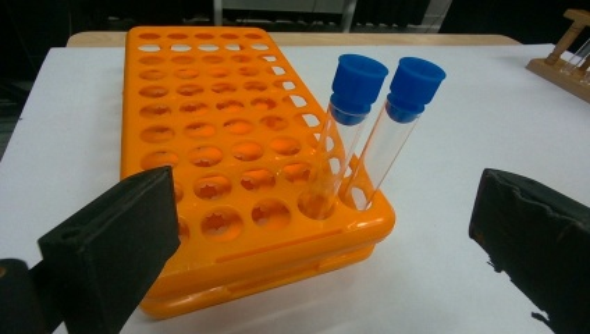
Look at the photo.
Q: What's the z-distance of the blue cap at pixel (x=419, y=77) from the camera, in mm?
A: It's 100 mm away.
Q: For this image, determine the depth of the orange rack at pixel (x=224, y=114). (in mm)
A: It's about 191 mm away.
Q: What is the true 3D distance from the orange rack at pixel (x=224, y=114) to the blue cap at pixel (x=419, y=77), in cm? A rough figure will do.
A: My estimate is 12 cm.
